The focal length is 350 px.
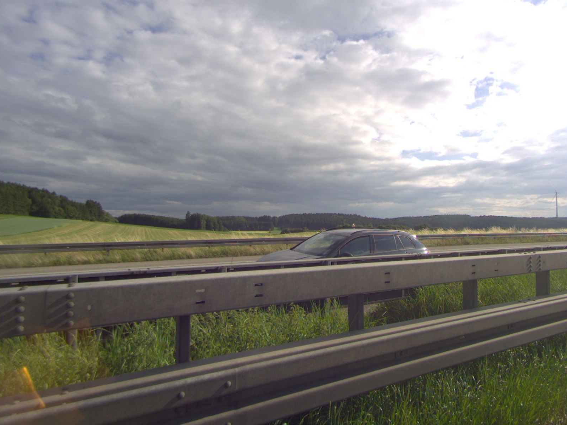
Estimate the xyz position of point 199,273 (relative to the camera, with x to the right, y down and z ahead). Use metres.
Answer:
(-2.40, 1.69, 10.12)

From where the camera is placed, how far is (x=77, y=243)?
536 inches

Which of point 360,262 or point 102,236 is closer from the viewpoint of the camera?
point 360,262

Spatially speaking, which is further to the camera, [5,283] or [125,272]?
[125,272]

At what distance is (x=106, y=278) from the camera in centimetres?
936

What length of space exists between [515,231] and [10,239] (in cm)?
3212

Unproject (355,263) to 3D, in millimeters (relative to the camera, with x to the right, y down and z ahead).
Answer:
(1061, 721, 5078)

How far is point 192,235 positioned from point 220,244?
1.80 meters

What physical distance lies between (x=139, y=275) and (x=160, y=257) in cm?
492

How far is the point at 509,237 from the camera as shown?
2651cm

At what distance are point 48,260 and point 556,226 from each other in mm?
38179

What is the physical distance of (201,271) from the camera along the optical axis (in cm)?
1043

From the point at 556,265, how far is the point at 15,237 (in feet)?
53.0

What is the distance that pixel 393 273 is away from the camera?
25.4ft

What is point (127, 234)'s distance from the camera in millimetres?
15194

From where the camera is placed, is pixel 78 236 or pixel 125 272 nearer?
pixel 125 272

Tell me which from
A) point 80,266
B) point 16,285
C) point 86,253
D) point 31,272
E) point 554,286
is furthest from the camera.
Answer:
point 86,253

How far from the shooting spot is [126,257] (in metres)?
14.0

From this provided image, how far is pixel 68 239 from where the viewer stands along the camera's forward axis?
14.0 meters

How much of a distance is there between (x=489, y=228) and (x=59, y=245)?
1108 inches

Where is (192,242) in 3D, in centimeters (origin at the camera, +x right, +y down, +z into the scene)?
(-396, 125, 1558)

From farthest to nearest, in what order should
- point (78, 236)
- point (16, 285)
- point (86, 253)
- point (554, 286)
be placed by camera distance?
point (78, 236) → point (86, 253) → point (16, 285) → point (554, 286)

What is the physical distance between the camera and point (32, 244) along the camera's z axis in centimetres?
1292
